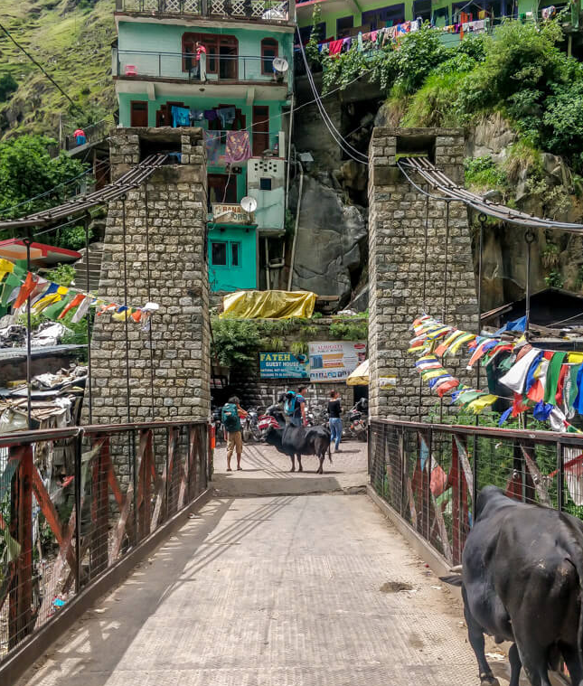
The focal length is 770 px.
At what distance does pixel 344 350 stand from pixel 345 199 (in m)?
10.6

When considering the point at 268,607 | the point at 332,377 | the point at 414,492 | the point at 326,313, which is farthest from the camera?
the point at 326,313

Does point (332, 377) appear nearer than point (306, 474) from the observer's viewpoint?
No

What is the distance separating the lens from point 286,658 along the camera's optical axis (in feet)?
13.4

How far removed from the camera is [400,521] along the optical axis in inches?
331

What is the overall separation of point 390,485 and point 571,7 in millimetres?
26629

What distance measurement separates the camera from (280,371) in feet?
80.3

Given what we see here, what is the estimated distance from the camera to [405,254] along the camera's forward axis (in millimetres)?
13823

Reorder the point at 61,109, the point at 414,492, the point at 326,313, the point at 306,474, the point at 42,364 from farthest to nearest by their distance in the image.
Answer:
1. the point at 61,109
2. the point at 326,313
3. the point at 42,364
4. the point at 306,474
5. the point at 414,492

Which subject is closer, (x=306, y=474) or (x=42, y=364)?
(x=306, y=474)

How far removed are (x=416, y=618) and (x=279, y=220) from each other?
27.8m

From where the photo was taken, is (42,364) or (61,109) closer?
(42,364)

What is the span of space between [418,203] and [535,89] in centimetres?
1486

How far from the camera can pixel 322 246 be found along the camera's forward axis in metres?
32.2

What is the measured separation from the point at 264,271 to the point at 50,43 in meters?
50.4

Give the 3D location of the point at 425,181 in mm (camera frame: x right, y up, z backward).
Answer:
(2419, 2920, -13915)

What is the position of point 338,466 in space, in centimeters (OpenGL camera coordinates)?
(103, -270, -1676)

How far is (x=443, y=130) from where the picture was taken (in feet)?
46.3

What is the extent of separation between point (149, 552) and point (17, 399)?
38.2ft

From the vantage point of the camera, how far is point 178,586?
19.3 feet

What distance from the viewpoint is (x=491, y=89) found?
1048 inches

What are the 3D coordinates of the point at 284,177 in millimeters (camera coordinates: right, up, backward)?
(-287, 6840, -32136)

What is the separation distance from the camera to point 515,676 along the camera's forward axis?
11.0 ft
